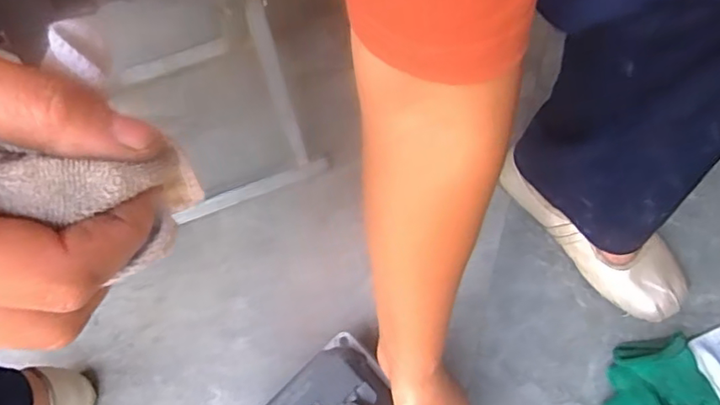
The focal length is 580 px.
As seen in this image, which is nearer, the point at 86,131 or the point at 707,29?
the point at 86,131

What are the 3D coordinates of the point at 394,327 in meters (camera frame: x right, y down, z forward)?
(0.026, 0.093, 0.415)

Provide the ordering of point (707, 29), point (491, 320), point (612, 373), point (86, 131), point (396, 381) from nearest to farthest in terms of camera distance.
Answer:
point (86, 131) → point (707, 29) → point (396, 381) → point (612, 373) → point (491, 320)

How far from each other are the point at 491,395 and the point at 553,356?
0.082 m

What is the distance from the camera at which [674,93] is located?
15.35 inches

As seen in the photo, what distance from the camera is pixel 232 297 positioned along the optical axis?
25.19 inches

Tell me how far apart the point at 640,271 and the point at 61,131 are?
0.588m

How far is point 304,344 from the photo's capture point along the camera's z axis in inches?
24.07

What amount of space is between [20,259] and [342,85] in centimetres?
72.6

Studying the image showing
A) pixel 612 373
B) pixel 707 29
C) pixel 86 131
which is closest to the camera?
pixel 86 131

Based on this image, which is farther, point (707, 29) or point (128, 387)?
point (128, 387)

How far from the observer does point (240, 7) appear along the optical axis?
60.2cm

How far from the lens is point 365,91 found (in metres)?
0.327

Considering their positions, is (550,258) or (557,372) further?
(550,258)

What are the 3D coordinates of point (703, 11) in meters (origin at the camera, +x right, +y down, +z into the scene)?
(0.185, -0.101, 0.324)

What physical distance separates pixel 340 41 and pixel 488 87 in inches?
23.52

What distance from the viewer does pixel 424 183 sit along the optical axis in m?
0.319

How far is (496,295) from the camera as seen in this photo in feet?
2.124

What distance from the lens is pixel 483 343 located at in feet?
2.017

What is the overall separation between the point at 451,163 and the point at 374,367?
0.969 feet

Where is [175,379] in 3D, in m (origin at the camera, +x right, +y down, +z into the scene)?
(-0.194, 0.187, 0.592)

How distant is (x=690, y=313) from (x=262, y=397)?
47.2cm

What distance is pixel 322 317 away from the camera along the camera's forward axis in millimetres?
626
